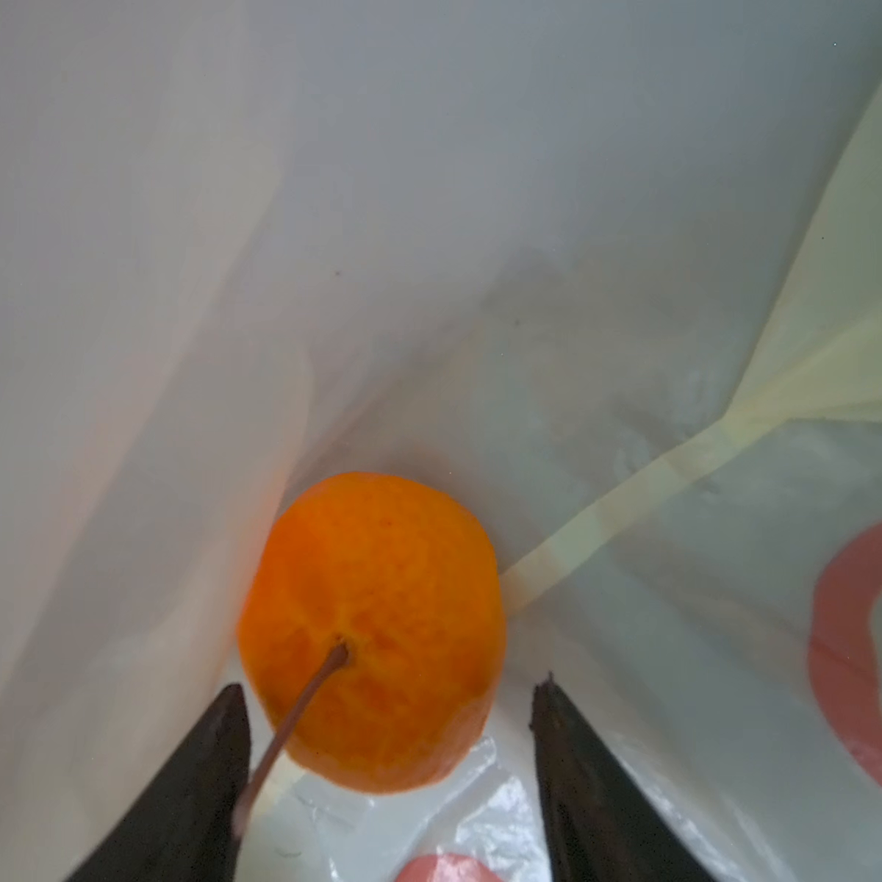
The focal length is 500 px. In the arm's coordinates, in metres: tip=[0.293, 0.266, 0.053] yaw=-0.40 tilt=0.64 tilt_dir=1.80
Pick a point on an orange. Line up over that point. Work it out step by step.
Orange: at (372, 625)
Going straight down, the gripper lands at: (402, 698)
Error right in the image ≈ -0.006 m
Error up in the image ≈ 0.013 m
Image right, in the arm's axes = (cos(yaw), sin(yaw)) = (cos(-0.40), sin(-0.40)) = (0.921, -0.389)
Image up, in the arm's axes = (-sin(yaw), cos(yaw)) = (0.389, 0.921)
Move = error right · image right + error up · image up = -0.006 · (0.921, -0.389) + 0.013 · (0.389, 0.921) = (0.000, 0.014) m
Goal = tip + move = (0.293, 0.266) + (0.000, 0.014) = (0.293, 0.280) m
Length of the move = √(0.000² + 0.014²) = 0.014 m
Lined up before the move (within 0.02 m)? 0.014 < 0.02, so yes
